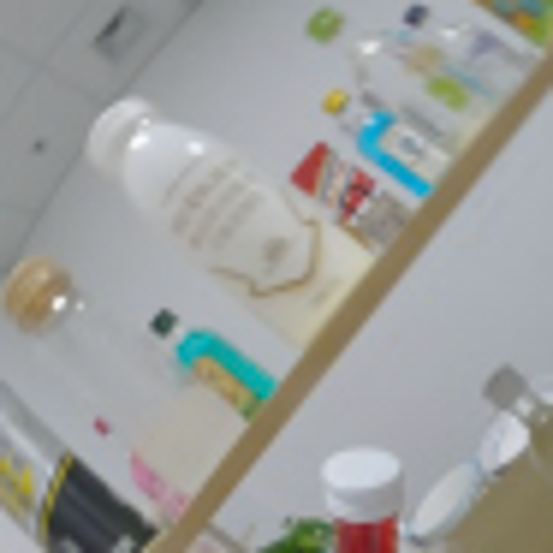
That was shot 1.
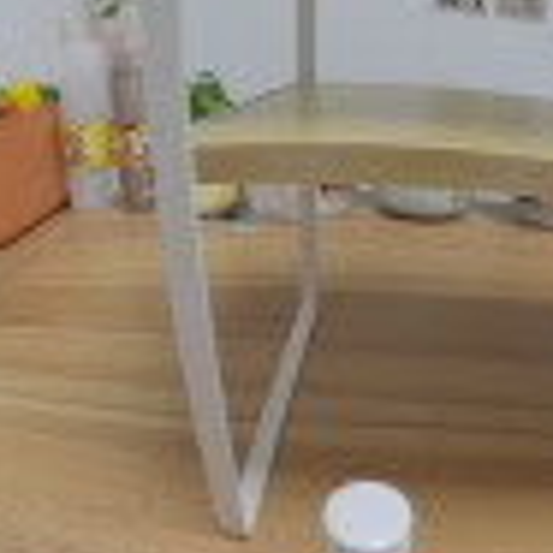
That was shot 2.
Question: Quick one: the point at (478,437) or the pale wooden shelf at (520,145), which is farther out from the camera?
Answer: point at (478,437)

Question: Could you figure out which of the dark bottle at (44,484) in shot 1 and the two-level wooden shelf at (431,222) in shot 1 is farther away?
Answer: dark bottle

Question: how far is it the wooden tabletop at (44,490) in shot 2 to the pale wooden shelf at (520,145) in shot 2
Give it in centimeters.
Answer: 25

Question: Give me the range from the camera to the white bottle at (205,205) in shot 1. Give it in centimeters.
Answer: 21

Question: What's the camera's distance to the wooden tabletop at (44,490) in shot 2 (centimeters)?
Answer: 23

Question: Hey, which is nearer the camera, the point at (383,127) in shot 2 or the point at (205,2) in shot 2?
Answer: point at (383,127) in shot 2

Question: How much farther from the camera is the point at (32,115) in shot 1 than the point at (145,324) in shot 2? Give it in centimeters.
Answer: 151

